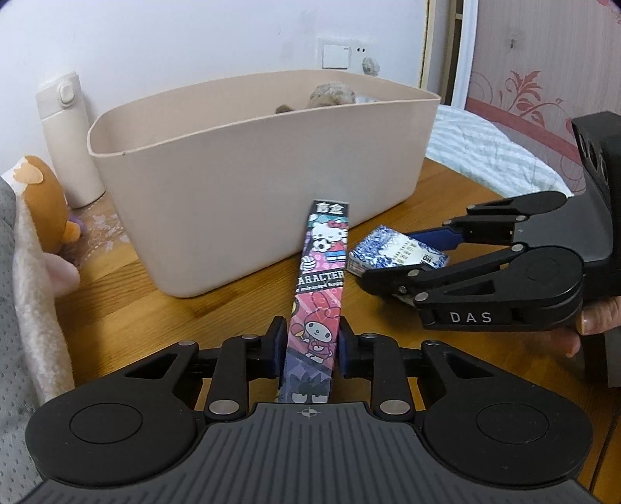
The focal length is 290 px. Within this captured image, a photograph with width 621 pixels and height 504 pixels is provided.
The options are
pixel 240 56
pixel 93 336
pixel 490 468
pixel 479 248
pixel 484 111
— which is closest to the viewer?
pixel 490 468

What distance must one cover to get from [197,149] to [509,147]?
1.688 ft

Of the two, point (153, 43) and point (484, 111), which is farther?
point (484, 111)

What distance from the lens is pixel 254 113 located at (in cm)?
32.4

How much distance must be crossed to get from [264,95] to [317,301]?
0.951 ft

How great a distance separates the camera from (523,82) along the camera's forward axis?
474 millimetres

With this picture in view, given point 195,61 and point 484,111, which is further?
point 484,111

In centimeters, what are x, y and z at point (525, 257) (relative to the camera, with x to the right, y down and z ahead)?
(11.1, 0.2, 11.8)

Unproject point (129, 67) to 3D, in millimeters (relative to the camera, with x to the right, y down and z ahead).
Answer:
(-252, -262, 283)

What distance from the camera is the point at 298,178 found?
0.558 feet

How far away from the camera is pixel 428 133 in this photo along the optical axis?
237 mm

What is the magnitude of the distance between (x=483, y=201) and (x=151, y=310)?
14.94 inches

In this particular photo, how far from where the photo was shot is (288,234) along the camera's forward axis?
200 mm

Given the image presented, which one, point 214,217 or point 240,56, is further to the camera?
point 240,56

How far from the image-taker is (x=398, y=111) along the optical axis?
0.185 m

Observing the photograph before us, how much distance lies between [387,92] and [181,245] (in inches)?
10.86

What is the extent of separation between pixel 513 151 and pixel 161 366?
0.559 meters

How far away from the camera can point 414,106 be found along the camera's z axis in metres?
0.194

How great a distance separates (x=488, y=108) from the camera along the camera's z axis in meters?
0.593

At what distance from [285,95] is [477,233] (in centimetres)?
28.4

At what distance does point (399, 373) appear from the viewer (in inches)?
2.94

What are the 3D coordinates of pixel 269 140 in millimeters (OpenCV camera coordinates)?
(-21, -59, 141)

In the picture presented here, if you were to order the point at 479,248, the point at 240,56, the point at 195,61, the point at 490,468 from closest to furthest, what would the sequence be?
1. the point at 490,468
2. the point at 479,248
3. the point at 195,61
4. the point at 240,56
